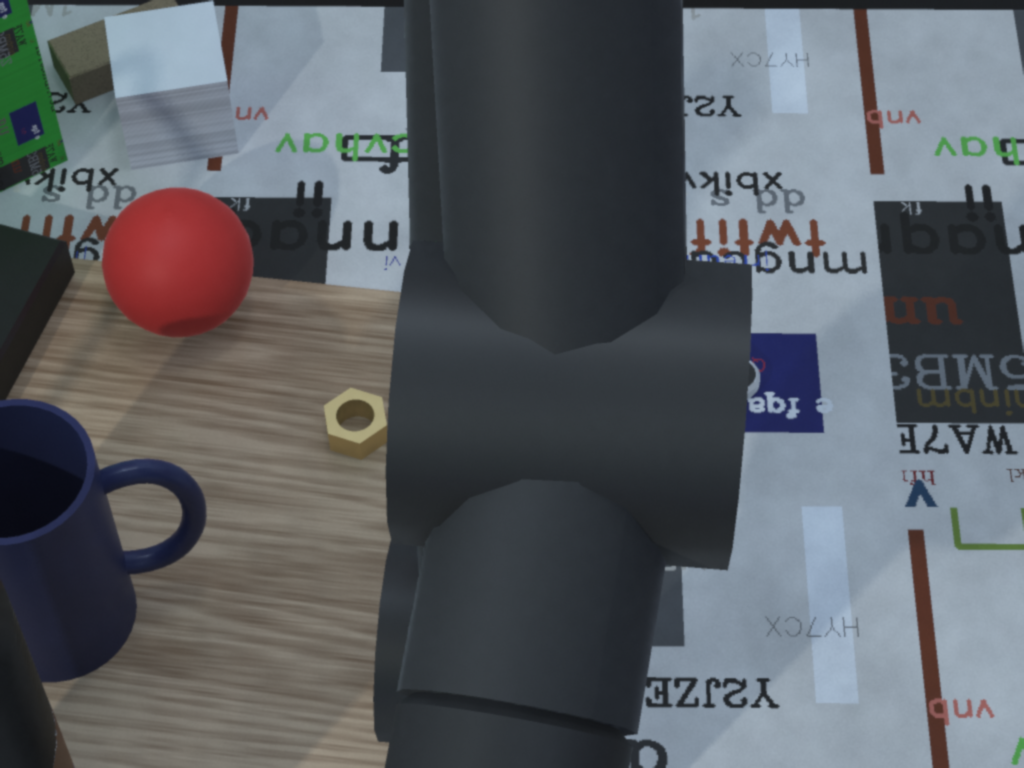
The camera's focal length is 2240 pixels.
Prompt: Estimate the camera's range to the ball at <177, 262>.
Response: roughly 96.2cm

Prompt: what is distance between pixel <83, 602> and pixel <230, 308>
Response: roughly 16.8cm

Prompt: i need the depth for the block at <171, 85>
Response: roughly 103.1cm

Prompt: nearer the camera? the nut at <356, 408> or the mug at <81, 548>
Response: the mug

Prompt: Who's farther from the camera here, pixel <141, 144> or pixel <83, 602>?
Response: pixel <141, 144>

